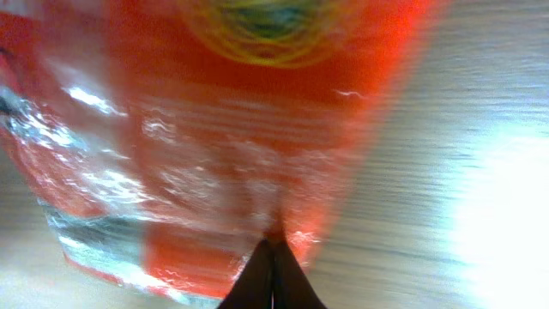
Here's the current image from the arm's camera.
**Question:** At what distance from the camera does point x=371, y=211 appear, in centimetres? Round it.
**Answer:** 10

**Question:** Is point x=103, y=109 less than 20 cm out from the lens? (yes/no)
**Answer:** Yes.

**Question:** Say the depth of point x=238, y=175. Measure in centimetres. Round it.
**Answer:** 11

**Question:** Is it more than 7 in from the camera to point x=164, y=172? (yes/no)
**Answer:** No.

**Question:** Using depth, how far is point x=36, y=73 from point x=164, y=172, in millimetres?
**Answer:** 60

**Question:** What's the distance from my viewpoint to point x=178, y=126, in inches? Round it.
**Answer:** 4

